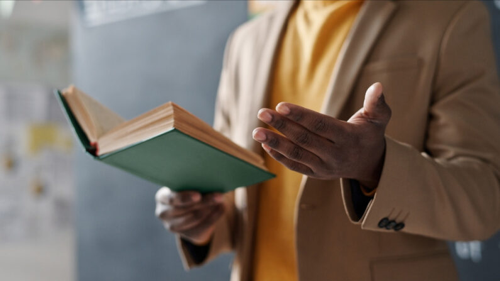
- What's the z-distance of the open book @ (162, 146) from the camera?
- Somewhere near 38.8 inches.
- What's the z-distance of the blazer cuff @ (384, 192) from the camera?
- Somewhere near 36.9 inches.
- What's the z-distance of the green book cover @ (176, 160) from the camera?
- Somewhere near 40.7 inches.
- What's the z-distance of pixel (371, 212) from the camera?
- Somewhere near 37.2 inches.
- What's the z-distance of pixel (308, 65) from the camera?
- Somewhere near 47.0 inches.
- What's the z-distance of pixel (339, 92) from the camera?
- Somewhere near 43.3 inches.
